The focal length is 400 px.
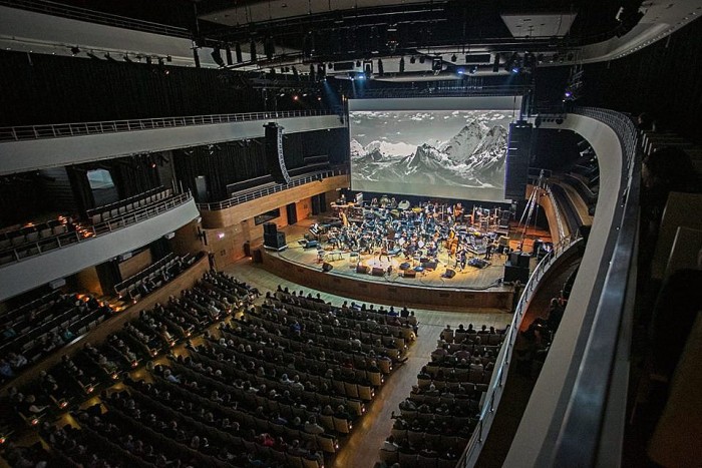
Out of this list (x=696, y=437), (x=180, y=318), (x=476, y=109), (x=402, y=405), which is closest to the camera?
(x=696, y=437)

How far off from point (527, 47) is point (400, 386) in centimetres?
1093

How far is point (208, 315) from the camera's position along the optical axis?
15.4 m

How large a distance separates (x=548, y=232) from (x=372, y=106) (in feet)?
42.3

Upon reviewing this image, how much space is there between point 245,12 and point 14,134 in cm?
850

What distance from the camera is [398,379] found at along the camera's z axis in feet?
38.9

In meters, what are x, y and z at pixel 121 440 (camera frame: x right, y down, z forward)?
(-5.14, 4.63, 8.88)

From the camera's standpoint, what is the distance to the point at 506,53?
1420 centimetres

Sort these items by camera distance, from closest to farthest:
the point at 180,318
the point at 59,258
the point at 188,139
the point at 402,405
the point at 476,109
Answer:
the point at 402,405 → the point at 59,258 → the point at 180,318 → the point at 188,139 → the point at 476,109

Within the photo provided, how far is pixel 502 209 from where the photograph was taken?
76.6 ft

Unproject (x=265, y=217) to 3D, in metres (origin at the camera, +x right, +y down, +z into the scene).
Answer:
(-5.54, -1.04, 25.59)

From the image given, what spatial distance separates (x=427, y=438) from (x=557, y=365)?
657 centimetres

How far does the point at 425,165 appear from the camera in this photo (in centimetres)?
2364

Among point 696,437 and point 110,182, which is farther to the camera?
point 110,182

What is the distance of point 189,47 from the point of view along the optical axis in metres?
17.2

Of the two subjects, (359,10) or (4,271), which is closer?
(4,271)

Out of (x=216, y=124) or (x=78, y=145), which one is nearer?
(x=78, y=145)

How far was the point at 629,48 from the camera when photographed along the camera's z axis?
1263cm

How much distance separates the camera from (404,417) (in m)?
9.15

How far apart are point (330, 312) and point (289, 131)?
13481 mm

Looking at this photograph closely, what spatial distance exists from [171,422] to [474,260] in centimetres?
1377

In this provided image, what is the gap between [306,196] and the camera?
25.1 metres

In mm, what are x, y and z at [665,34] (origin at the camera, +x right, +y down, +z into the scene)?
(7511, -4768, 9469)
